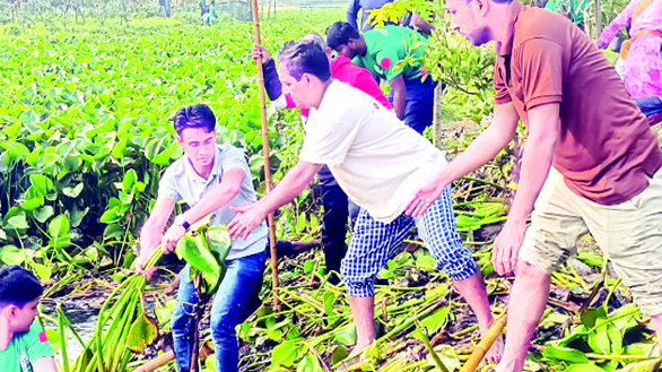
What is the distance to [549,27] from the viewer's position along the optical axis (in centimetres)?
203

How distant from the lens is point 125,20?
34229 millimetres

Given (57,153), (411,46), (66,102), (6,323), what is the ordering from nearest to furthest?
(6,323), (411,46), (57,153), (66,102)

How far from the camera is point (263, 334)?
3798 mm

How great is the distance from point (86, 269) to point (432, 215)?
3.30 meters

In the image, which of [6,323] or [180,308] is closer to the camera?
[6,323]

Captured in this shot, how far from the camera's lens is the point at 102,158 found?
551cm

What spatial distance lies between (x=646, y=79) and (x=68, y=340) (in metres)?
3.83

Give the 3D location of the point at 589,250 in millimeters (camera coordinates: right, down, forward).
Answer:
(1408, 351, 3872)

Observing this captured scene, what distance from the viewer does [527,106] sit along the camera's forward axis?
2.03 meters

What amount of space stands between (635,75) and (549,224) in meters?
2.07

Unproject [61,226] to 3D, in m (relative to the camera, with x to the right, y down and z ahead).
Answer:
(-1.80, 0.27, 4.76)

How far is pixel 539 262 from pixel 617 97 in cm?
58

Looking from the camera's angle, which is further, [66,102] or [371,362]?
[66,102]

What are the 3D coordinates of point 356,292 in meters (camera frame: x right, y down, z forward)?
(0.11, 0.44, 2.95)

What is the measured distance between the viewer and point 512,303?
239 centimetres

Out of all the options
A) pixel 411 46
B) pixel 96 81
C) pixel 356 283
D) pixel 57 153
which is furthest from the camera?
pixel 96 81

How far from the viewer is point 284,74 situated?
2844 mm

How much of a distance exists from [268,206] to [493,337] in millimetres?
934

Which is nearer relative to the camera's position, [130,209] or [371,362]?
[371,362]

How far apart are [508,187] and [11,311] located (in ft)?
8.94

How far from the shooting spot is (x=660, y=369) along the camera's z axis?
234 centimetres

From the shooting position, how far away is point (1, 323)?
2.46 m
